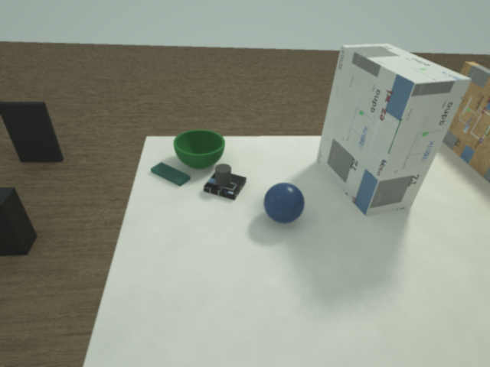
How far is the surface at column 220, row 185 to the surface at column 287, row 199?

roughly 15cm

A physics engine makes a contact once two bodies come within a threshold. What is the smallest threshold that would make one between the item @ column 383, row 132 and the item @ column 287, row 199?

roughly 11cm

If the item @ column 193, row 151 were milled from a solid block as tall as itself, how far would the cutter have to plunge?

roughly 4cm

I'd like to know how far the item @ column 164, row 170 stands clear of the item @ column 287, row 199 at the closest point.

roughly 16cm

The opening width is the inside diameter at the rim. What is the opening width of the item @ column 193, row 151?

roughly 9cm

